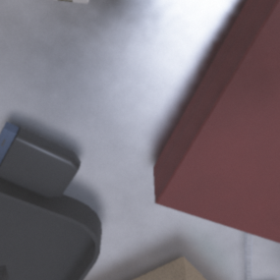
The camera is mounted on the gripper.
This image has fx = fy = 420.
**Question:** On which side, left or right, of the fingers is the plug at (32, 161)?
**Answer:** Left

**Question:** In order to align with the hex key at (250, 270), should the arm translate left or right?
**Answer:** Right

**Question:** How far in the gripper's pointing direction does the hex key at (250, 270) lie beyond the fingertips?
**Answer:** About 0.111 m

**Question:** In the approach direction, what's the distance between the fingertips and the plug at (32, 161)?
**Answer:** About 0.104 m

